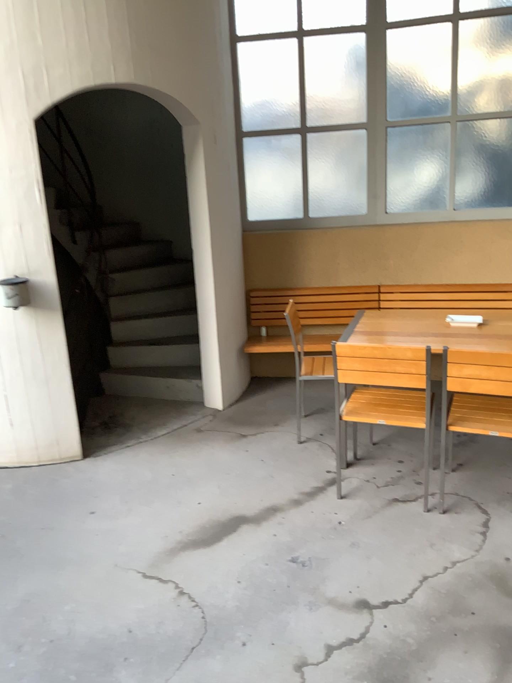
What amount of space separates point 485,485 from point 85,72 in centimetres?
308

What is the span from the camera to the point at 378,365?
2.68 metres

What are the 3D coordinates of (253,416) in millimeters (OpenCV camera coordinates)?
(-11, 591, 4074)

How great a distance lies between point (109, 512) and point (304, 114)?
10.8 feet

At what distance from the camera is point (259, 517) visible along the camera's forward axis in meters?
2.77

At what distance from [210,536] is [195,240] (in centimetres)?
208

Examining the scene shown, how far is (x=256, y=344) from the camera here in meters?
4.69

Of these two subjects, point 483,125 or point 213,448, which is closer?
point 213,448

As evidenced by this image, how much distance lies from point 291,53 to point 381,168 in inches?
44.5

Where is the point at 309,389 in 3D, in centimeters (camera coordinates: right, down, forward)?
(44, 44, 452)

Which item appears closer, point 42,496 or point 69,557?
point 69,557

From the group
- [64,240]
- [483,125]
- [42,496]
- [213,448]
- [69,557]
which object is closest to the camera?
[69,557]

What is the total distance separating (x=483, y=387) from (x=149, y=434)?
2217 mm

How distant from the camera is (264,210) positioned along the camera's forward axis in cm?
471

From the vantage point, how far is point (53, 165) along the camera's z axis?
4.68 metres

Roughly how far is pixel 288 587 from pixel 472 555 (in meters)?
0.81

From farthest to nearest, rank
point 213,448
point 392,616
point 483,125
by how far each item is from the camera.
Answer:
point 483,125
point 213,448
point 392,616

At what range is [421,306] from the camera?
13.8 ft

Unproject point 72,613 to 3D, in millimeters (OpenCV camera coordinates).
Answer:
(-704, 1077, 2182)

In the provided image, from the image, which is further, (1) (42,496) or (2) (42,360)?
(2) (42,360)

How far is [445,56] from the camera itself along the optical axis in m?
4.16

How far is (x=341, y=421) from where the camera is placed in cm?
303

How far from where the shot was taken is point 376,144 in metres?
4.47
